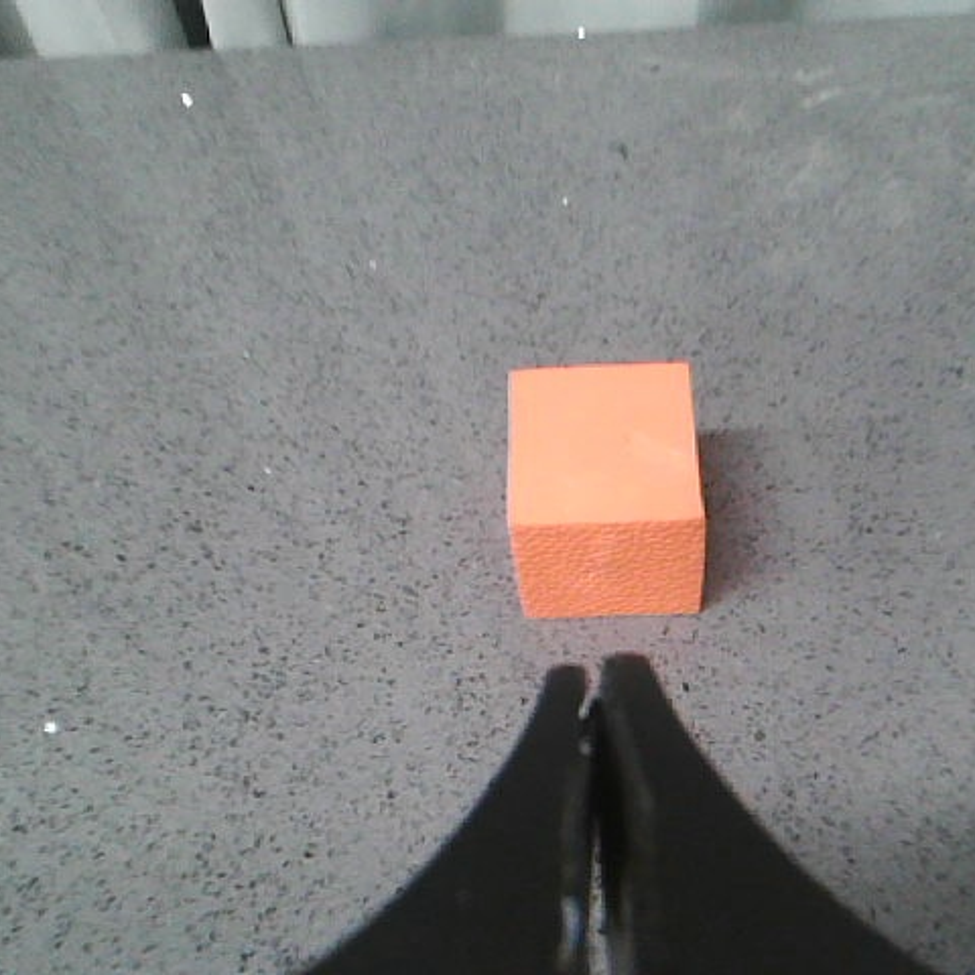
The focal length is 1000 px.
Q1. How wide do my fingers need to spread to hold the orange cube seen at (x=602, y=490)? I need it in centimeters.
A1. 5.8

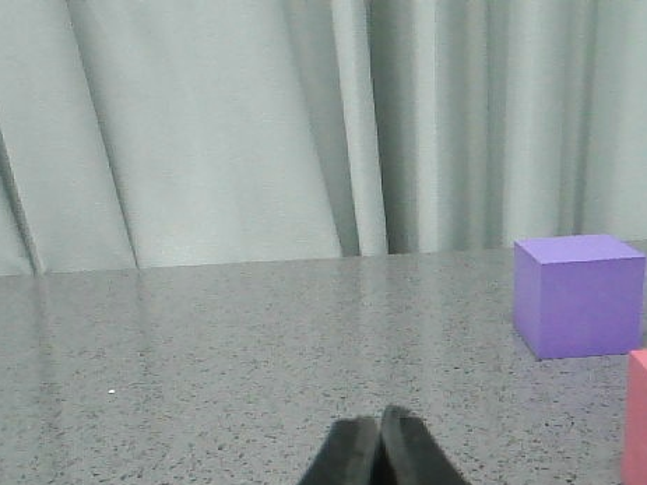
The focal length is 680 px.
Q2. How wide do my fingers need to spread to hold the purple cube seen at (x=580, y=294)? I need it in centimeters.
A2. 8.0

